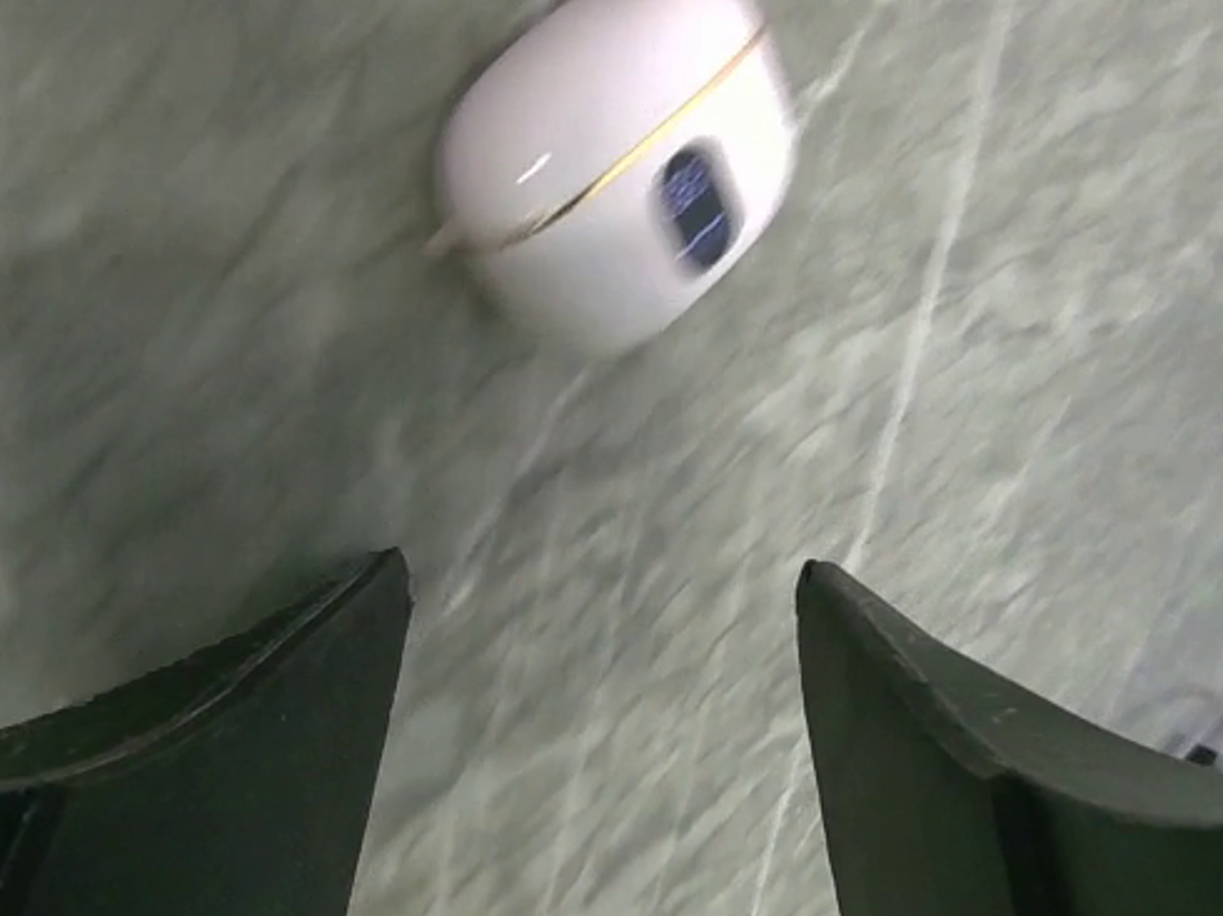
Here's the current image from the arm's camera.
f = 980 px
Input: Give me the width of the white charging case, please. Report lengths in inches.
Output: 2.1 in.
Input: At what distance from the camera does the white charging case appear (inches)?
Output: 4.9 in.
